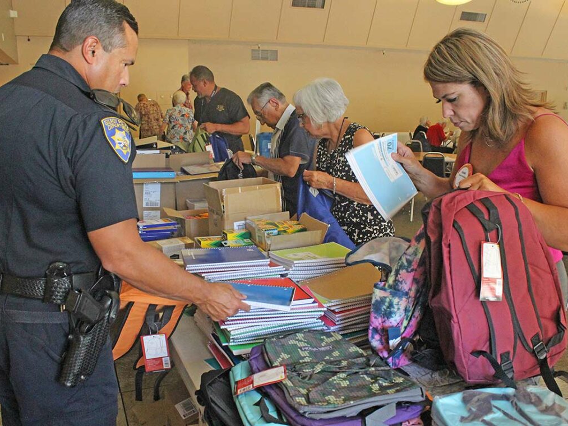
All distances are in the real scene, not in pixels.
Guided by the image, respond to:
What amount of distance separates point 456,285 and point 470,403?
0.24 m

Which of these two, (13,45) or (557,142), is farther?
(13,45)

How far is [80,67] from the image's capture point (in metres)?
1.21

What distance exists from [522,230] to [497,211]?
0.07 meters

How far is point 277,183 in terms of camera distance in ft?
7.89

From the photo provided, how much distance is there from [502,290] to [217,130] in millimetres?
3695

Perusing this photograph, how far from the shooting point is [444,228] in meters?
1.05

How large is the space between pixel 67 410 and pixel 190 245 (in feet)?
3.71

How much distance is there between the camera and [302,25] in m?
11.3

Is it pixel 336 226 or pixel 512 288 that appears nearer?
pixel 512 288

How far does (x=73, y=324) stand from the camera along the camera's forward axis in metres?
1.21

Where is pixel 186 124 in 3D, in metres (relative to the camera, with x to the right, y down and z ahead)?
(-1.20, -1.10, 5.97)

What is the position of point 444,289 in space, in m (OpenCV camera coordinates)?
(0.34, 0.16, 1.04)

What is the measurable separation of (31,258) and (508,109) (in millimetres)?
1286

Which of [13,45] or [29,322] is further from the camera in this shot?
[13,45]

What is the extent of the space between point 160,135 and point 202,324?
249 inches

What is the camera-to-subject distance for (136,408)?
234 cm

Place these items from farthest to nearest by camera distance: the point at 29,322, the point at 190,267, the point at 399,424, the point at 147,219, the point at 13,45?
the point at 13,45 → the point at 147,219 → the point at 190,267 → the point at 29,322 → the point at 399,424

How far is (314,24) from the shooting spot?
11.4 meters

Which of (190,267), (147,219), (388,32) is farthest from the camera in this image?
(388,32)

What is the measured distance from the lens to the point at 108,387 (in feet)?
4.32

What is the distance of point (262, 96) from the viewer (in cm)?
310

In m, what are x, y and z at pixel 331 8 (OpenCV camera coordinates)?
(1.09, -4.72, 11.16)
